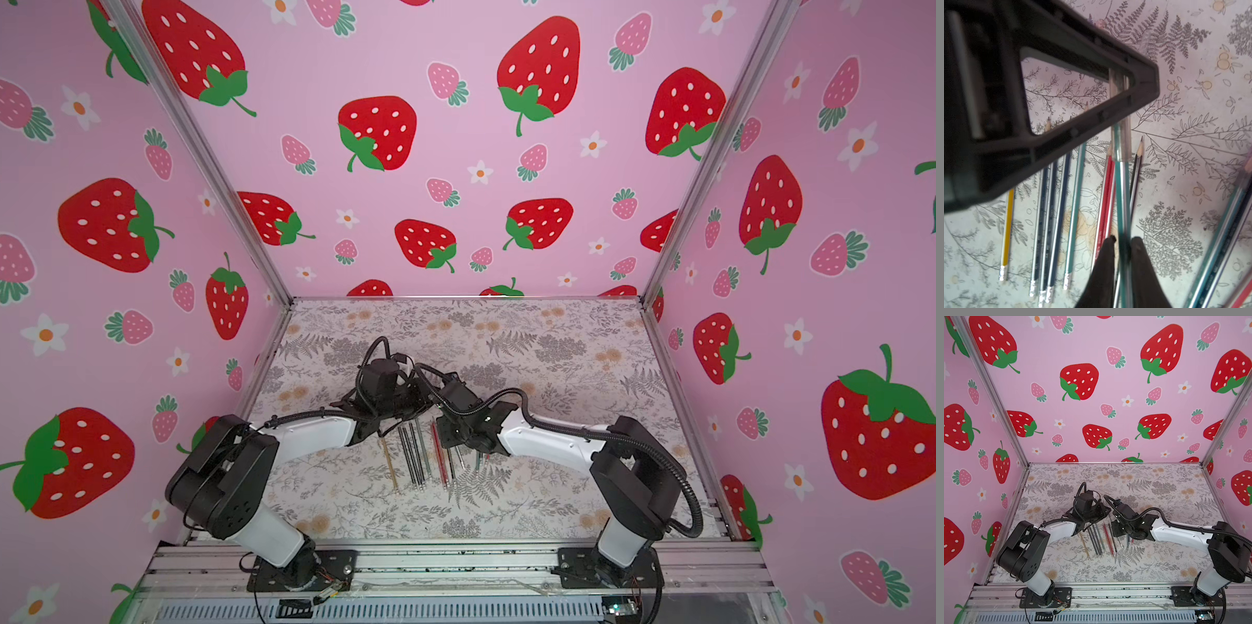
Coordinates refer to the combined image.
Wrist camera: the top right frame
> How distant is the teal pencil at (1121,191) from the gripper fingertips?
The gap is 3.1 cm.
